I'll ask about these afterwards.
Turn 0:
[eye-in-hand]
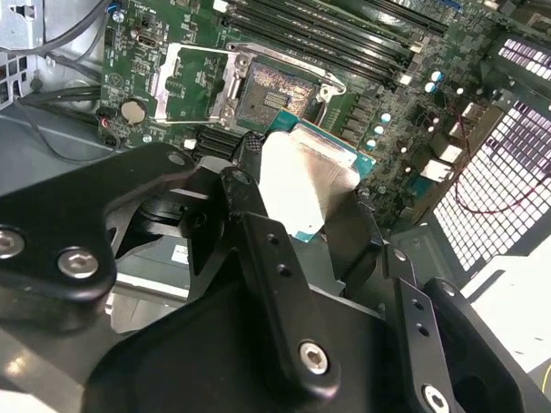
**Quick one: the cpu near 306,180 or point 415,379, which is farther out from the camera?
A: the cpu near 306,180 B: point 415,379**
A

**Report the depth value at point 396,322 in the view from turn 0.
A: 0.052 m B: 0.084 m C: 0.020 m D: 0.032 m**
B

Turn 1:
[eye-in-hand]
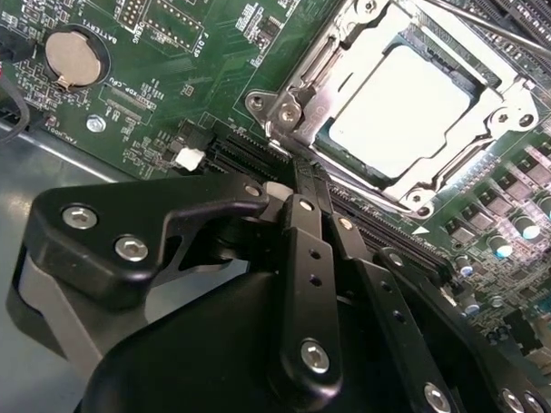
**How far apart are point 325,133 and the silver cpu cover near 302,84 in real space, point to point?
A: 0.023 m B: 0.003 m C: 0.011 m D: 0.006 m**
A

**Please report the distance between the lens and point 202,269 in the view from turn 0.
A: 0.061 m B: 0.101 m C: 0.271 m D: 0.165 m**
B

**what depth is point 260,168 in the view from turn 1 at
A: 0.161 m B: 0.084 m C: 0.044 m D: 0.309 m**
A

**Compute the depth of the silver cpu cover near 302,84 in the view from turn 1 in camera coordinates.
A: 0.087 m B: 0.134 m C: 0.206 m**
B

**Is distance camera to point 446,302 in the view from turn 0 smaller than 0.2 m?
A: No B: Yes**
B

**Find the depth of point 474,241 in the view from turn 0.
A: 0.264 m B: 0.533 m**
A

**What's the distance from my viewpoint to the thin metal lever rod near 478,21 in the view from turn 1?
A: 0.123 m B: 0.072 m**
A

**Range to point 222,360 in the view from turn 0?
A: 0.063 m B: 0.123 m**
A

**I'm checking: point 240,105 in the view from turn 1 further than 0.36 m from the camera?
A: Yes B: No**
B

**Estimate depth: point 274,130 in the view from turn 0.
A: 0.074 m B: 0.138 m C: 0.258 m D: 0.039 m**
B

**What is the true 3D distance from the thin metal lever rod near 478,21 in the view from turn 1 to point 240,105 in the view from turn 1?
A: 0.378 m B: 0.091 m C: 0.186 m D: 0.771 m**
B

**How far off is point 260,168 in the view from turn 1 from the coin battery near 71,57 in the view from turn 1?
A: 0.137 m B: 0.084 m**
B

